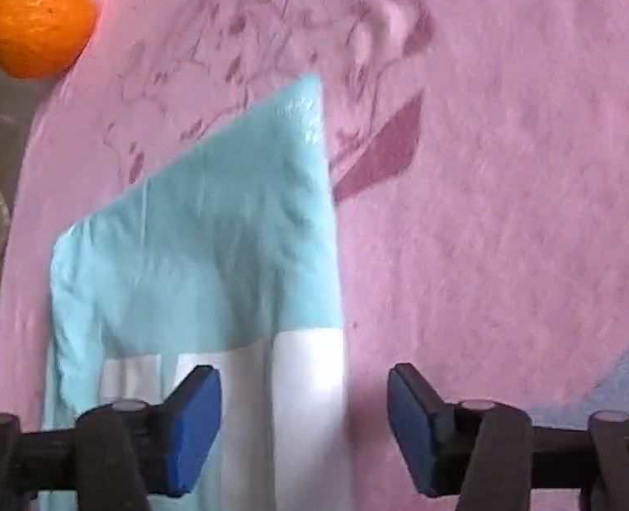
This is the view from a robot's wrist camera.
| straight-line distance the surface at <546, 403> to the surface at <510, 281> | 3 cm |
| the surface at <546, 403> z distance from camera | 14 cm |
| Euclidean distance the surface at <415, 291> to the surface at <0, 372> | 36 cm |
| the surface at <415, 291> depth (from camera) | 17 cm |
| measured distance the surface at <489, 27> to the surface at <316, 306> | 10 cm |
| the surface at <0, 372> depth | 41 cm |
| the surface at <64, 188> distance to camera | 40 cm |
